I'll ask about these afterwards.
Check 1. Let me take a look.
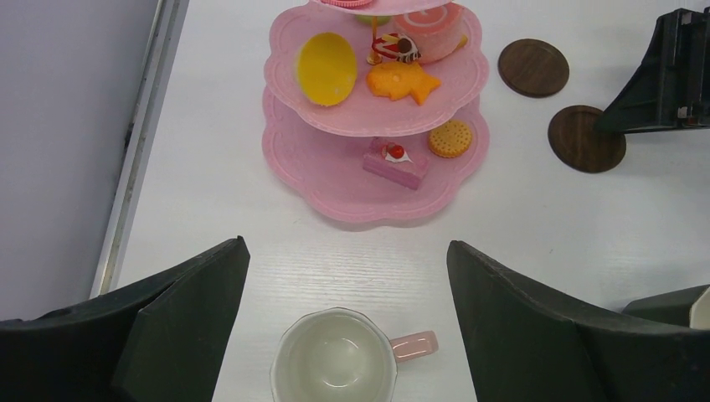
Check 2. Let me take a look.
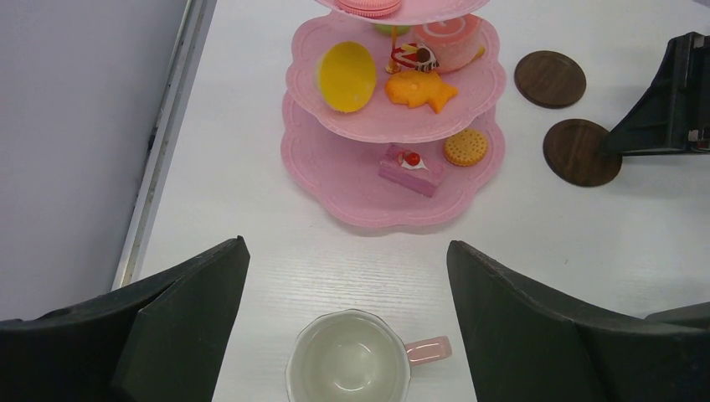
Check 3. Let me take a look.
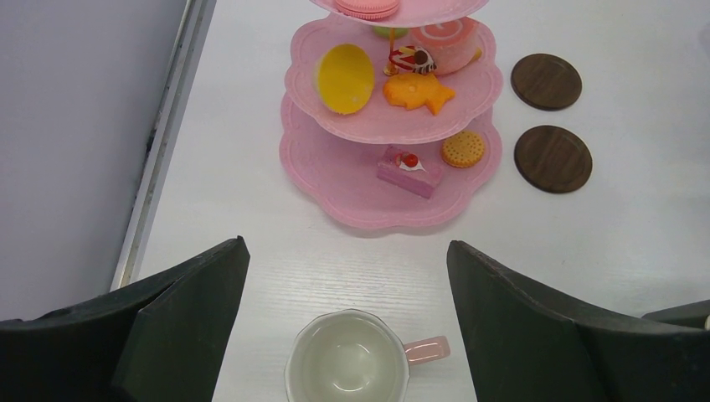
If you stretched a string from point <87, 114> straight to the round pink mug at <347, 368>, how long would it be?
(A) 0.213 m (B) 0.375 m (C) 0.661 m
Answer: (B)
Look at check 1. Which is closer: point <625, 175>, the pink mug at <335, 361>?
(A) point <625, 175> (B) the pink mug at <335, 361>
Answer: (B)
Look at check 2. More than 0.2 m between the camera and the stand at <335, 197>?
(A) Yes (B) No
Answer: (A)
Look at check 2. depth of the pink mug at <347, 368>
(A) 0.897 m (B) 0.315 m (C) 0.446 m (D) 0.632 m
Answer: (B)
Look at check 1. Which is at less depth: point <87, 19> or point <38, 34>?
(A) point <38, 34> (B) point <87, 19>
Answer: (A)
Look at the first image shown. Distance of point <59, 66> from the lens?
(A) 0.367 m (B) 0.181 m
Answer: (A)
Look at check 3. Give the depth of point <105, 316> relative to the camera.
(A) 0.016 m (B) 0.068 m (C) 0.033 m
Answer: (B)
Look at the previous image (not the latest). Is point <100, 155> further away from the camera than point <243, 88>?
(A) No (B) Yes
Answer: (A)
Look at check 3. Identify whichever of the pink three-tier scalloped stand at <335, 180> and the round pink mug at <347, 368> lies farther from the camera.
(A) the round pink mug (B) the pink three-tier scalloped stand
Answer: (B)
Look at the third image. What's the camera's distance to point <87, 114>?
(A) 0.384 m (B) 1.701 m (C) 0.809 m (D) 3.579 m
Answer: (A)
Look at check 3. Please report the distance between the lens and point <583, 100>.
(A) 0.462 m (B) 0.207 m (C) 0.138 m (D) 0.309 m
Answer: (A)
